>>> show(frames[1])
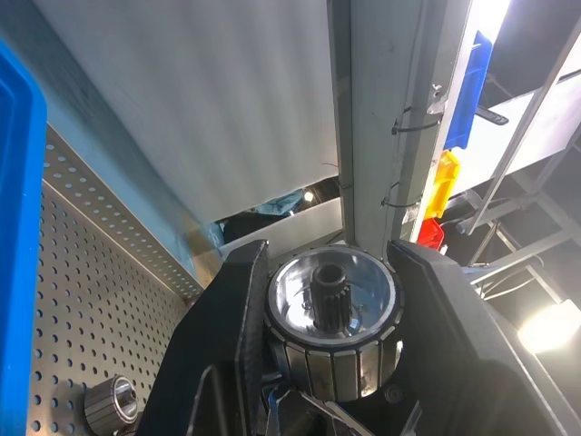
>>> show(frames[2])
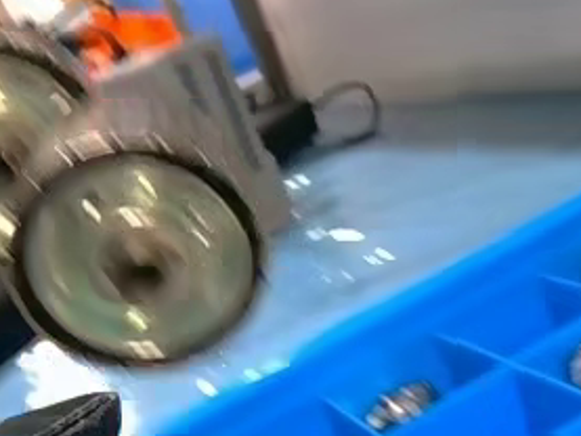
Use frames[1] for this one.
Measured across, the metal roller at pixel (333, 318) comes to 0.028m.
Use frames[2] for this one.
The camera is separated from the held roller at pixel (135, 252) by 0.117m.
